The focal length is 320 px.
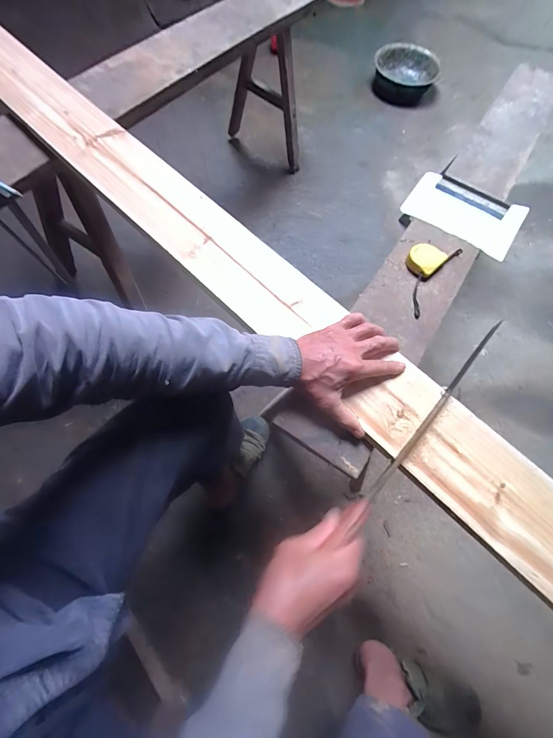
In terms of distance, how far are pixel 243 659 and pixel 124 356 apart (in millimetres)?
280

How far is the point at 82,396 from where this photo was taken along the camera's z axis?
1.032 ft

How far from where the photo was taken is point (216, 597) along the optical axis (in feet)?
2.357

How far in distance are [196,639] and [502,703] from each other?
65.0 centimetres

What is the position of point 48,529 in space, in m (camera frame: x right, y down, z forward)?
(-0.257, 0.181, 0.363)

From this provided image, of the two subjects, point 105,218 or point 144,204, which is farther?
point 105,218

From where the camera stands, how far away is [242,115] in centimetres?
126.2

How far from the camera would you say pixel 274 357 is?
14.78 inches

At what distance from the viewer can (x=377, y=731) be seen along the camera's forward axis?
1.658ft

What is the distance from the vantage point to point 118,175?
0.546 metres

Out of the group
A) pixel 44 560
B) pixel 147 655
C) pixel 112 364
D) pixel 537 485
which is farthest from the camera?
pixel 147 655

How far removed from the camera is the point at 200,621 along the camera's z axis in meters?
0.687

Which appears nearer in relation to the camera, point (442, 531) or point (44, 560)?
point (44, 560)

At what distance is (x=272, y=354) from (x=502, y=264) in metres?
1.229

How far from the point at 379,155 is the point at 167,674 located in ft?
6.057

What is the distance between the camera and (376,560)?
2.571 ft

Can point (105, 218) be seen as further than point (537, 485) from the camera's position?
Yes

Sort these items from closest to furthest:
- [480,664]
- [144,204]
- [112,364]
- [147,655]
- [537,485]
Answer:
[112,364], [537,485], [144,204], [147,655], [480,664]

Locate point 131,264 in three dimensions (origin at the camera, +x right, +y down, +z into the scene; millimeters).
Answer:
(-396, -286, 879)

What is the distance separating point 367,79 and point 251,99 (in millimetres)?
889

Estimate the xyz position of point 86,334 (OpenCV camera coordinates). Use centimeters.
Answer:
(-16.3, -3.0, 27.6)

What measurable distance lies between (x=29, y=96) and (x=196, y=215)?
43.9cm

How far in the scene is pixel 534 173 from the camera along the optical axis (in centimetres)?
139.5
